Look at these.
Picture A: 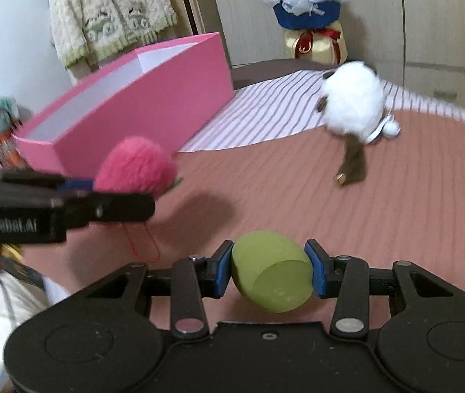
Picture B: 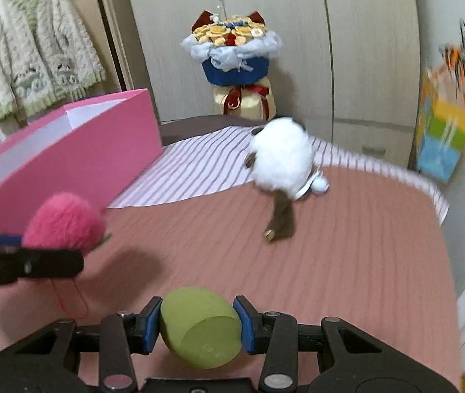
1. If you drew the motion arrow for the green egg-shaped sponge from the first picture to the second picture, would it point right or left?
Left.
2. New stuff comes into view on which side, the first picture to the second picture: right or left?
Right.
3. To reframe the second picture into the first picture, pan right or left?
Left.
